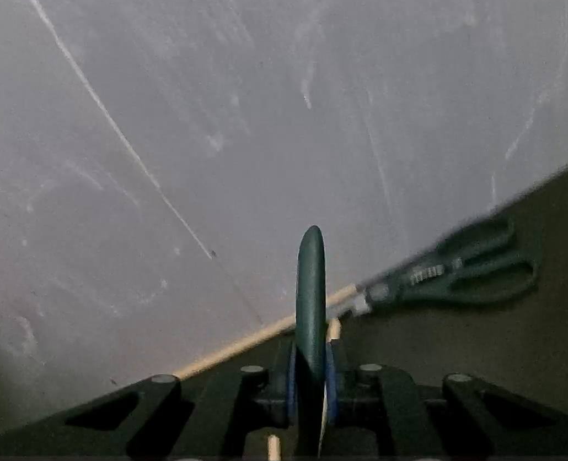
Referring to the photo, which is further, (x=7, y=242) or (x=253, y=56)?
(x=7, y=242)

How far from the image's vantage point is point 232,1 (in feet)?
0.731

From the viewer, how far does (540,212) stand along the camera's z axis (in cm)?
26.9

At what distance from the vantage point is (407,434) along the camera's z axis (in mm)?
64

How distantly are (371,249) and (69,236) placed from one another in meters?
0.227

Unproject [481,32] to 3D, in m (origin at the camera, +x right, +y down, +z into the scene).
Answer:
(0.138, -0.144, 0.243)

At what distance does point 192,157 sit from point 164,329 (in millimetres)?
144

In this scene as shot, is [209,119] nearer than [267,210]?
Yes

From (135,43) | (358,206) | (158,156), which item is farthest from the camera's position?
(358,206)

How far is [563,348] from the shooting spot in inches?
7.00

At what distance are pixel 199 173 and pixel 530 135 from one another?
0.254 m

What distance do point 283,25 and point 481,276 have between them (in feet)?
0.679

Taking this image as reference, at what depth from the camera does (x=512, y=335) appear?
0.205 metres

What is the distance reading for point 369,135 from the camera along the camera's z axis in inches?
10.59

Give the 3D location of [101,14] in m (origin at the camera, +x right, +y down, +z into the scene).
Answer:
(-0.116, -0.137, 0.214)

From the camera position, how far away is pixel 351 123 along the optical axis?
0.868ft

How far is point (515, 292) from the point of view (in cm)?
22.4

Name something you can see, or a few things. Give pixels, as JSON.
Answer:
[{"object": "green-handled knife", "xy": [311, 311]}]
